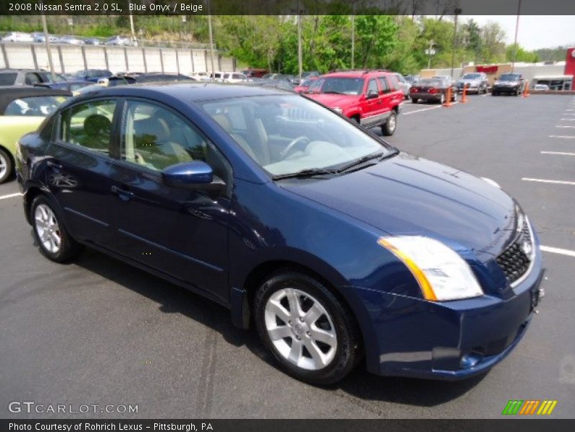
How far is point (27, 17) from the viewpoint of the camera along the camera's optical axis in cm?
6289

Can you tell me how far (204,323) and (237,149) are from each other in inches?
52.8

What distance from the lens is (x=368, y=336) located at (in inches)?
93.2

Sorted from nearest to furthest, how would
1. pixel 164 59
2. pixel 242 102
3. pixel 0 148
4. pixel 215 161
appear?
pixel 215 161
pixel 242 102
pixel 0 148
pixel 164 59

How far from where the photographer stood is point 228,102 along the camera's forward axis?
3.33 metres

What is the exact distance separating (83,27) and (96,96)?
7700cm

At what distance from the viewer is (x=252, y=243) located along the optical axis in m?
2.67

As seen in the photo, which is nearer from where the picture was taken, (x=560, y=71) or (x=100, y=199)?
(x=100, y=199)

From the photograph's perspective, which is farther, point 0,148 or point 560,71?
point 560,71

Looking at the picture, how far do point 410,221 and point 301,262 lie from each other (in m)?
0.62

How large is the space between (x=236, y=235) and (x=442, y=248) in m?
1.16

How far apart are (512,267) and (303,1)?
5195 cm

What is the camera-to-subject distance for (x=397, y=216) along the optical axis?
249cm

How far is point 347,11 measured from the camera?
1878 inches

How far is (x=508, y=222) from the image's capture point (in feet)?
9.06

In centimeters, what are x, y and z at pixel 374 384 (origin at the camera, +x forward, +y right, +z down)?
(271, 51, 98)

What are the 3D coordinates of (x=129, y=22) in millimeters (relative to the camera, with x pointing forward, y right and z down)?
(71234, -24175, -29722)

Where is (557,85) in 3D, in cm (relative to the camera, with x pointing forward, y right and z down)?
(4821, 2802, -1357)

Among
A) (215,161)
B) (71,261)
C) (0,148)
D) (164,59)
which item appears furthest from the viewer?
(164,59)

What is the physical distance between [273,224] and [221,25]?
62.1 meters

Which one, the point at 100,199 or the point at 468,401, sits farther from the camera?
the point at 100,199

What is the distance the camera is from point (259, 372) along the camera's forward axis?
2834 mm

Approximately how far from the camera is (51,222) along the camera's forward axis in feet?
14.3
